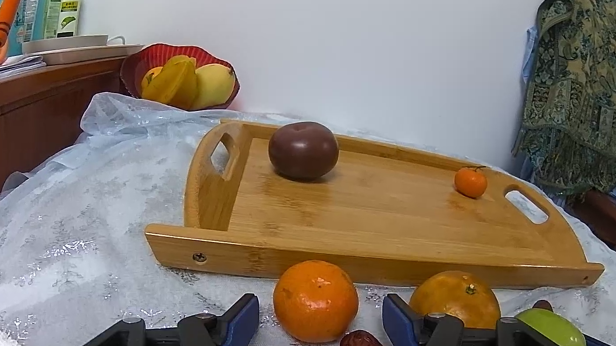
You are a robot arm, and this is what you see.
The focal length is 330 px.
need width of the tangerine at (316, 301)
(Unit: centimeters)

Probably around 3.9cm.

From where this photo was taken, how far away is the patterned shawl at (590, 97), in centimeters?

Approximately 63.1cm.

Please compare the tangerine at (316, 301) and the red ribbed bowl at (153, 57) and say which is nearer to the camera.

The tangerine sits closer.

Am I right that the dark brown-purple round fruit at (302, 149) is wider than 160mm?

No

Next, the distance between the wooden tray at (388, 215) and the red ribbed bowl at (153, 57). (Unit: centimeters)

Around 54.0cm, point to point.

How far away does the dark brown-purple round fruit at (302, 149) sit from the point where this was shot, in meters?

I'd estimate 0.289m.

